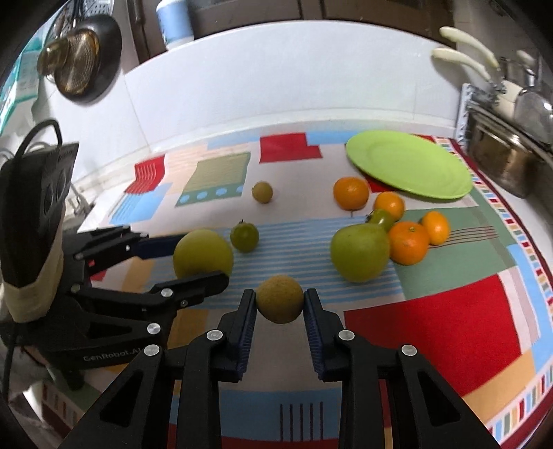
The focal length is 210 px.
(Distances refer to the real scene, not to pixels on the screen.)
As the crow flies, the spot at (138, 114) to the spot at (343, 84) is forty-two centimetres.
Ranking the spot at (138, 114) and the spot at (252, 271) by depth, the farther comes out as the spot at (138, 114).
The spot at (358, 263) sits fifteen centimetres from the camera.
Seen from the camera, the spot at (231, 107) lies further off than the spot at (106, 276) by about thirteen centimetres.
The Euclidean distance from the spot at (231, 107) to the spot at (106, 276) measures thirty-six centimetres.
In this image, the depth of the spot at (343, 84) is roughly thirty-one centimetres.
